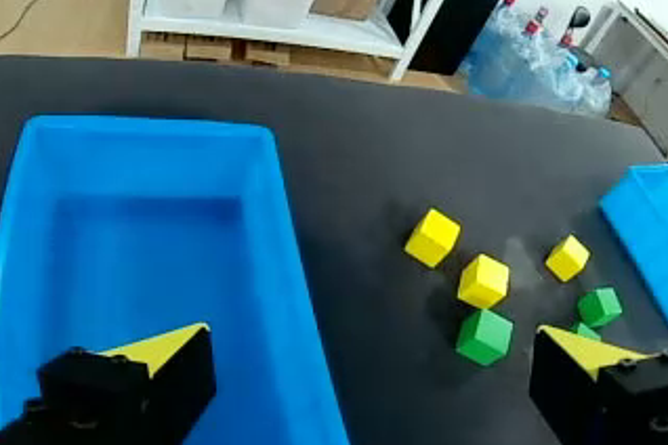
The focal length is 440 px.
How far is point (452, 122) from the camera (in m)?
0.524
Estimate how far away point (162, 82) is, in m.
0.380
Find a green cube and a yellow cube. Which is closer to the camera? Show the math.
Green cube: pixel (484, 338), depth ~ 30.1 cm
Yellow cube: pixel (484, 282), depth ~ 33.6 cm
Comparison: 30.1 < 33.6
Answer: green cube
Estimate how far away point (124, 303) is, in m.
0.238
